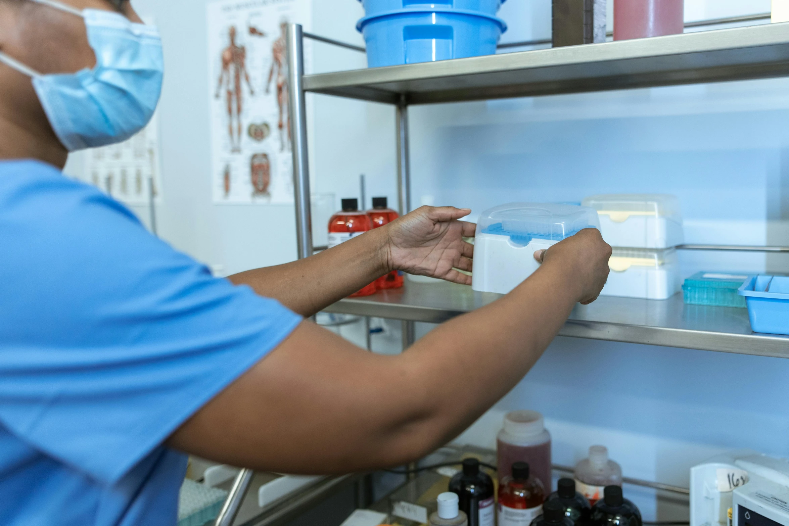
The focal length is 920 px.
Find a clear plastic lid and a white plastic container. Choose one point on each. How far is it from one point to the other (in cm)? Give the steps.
Clear plastic lid: at (537, 222), depth ~ 96.7 cm
White plastic container: at (520, 240), depth ~ 96.3 cm
Gap across the image ~ 2.7 cm
Depth gap = 96.7 - 96.3 = 0.4 cm
Total distance = sqrt(gap across the image**2 + depth gap**2) = sqrt(2.7**2 + 0.4**2) = 2.7 cm
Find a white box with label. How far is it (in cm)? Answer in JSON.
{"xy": [639, 220], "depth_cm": 102.7}
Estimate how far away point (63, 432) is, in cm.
64.5
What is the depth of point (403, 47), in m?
1.017
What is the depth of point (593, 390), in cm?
121.9
